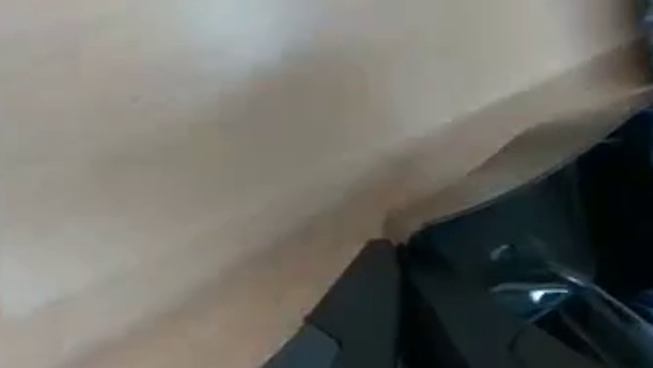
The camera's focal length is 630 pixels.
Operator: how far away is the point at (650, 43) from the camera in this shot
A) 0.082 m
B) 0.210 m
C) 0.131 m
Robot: B) 0.210 m
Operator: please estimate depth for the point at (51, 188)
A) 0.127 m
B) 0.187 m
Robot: A) 0.127 m
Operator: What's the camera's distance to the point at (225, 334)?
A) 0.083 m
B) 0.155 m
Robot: B) 0.155 m
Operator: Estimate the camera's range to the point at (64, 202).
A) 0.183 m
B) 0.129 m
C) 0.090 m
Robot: B) 0.129 m
